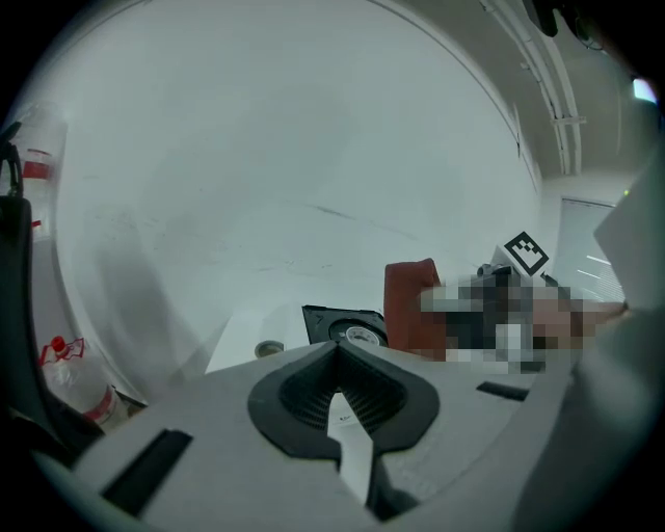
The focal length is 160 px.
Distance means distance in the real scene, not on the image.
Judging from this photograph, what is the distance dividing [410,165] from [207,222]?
55.5cm

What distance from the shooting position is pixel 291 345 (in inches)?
9.28

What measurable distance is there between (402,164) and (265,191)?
1.225 feet

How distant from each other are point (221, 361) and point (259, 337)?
0.10 meters

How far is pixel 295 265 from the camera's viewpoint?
0.38 m

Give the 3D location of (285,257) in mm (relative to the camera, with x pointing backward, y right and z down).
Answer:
(-362, -118, -20)

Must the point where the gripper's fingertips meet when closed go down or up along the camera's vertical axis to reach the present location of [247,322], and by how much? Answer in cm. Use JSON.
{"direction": "down", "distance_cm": 9.1}

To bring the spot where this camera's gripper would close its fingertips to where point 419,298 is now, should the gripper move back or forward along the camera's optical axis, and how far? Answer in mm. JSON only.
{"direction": "forward", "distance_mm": 83}

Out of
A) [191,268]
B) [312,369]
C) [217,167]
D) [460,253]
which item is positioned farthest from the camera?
[460,253]

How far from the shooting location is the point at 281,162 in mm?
302

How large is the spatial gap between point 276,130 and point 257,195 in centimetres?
16.0

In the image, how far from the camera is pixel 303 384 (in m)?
0.06

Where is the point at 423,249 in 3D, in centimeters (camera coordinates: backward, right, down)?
(-48.1, 29.4, -5.2)

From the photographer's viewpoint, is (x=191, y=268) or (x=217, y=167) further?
(x=191, y=268)

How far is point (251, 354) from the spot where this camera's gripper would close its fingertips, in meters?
0.27

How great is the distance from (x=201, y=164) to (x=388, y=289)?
18.08 inches

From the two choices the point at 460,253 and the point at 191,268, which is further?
the point at 460,253

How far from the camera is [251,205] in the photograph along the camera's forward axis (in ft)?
1.02

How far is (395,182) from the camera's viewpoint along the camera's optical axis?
1.280 feet

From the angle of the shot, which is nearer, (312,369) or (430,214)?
(312,369)

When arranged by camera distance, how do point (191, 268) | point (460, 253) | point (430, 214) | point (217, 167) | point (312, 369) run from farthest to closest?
point (460, 253) → point (430, 214) → point (191, 268) → point (217, 167) → point (312, 369)

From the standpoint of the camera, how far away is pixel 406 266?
0.22 meters

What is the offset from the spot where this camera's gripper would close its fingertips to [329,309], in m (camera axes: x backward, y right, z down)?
(-0.271, -0.020, 0.055)

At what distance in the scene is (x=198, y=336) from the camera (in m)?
0.34

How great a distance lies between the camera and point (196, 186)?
0.852 feet

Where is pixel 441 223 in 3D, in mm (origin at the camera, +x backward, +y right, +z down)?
(-478, 370, -146)

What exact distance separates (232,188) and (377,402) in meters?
0.41
